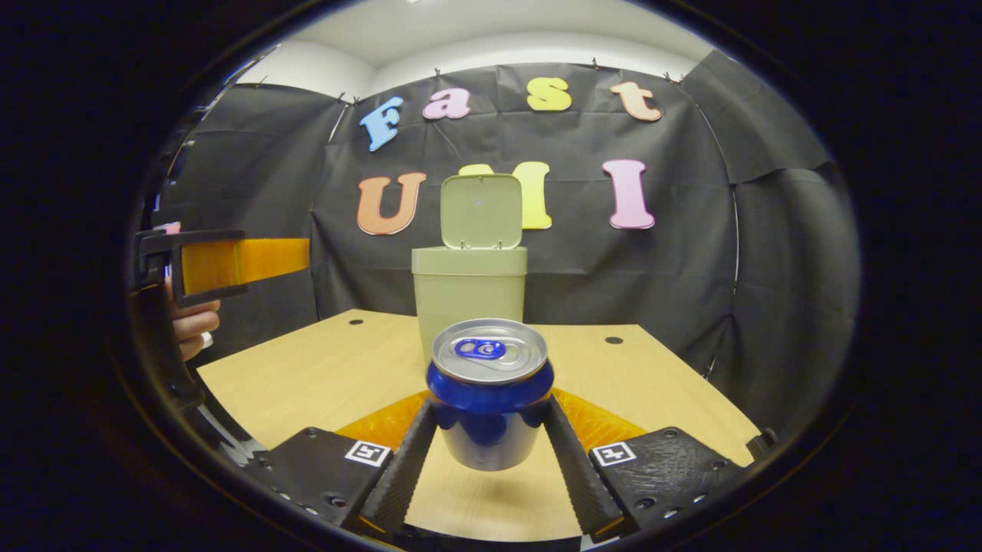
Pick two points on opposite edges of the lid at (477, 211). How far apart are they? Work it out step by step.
True size ≈ 19.0 cm
Edges: (440, 211), (521, 211)
Apparent size = 521 - 440 = 81 px
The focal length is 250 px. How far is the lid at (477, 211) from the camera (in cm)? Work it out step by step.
Distance from the camera = focal length · true size / apparent size = 250 · 19.0 / 81 = 58.6 cm
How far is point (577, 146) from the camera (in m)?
0.759
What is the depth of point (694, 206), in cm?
63.8
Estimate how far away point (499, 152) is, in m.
0.835
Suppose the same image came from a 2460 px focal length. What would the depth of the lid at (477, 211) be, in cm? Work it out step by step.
Distance from the camera = focal length · true size / apparent size = 2460 · 19.0 / 81 = 577.0 cm
